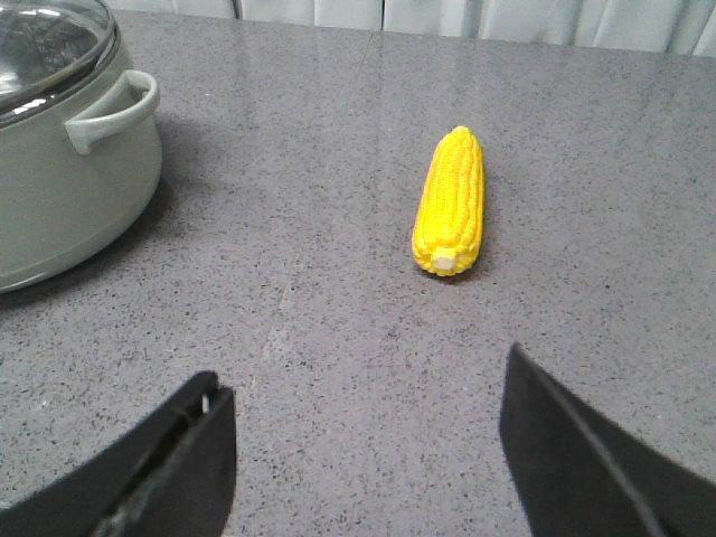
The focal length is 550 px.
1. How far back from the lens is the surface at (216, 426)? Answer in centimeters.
10.3 cm
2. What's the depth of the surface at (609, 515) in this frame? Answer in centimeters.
7.1 cm
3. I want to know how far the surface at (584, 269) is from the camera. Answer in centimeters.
42.7 cm
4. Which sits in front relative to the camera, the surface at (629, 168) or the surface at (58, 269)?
the surface at (58, 269)
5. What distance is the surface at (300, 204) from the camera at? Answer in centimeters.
47.9 cm
